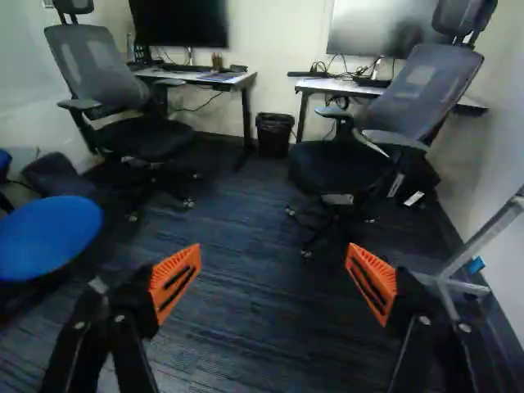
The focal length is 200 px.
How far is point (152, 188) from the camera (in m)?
1.592
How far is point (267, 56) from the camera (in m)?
1.705
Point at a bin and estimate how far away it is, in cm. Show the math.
Position in the image: (275, 136)
Edge pixels: (272, 157), (275, 113)
Size in the image = sqrt((275 - 272)^2 + (157 - 113)^2) = 44 px
True size: about 43.0 cm
Depth = focal length * true size / size in the image = 200 * 43.0 / 44 = 195.5 cm
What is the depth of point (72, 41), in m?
0.960
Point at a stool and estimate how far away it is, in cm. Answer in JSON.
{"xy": [49, 237], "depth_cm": 55.6}
